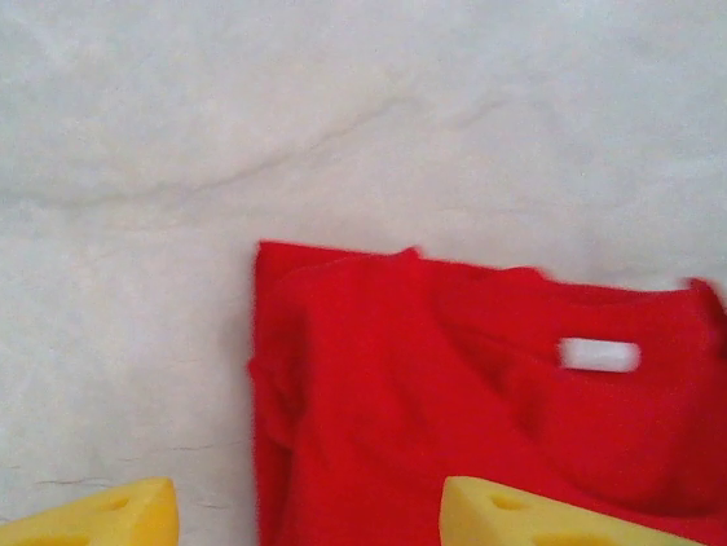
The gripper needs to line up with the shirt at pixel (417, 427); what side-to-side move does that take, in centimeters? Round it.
4 cm to the right, roughly.

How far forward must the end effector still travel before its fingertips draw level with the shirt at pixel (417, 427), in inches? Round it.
Roughly 3 in.

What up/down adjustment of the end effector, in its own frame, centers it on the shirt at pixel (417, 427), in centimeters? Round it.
It's 4 cm down in the gripper's frame.

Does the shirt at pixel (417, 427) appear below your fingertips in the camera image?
No.

